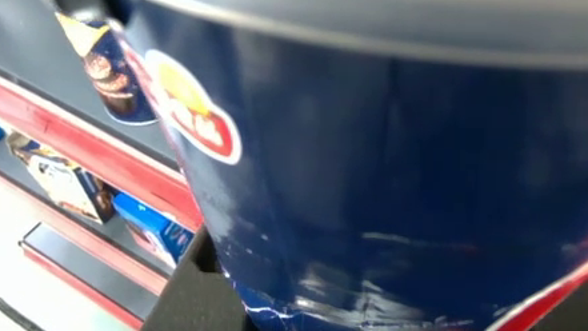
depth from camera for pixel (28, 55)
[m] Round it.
0.42 m

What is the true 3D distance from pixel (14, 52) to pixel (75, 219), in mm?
424 mm

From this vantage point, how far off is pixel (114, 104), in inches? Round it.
13 in

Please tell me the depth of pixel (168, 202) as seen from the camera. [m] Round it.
0.35 m

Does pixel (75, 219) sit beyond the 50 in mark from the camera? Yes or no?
no

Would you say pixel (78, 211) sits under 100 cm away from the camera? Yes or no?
yes

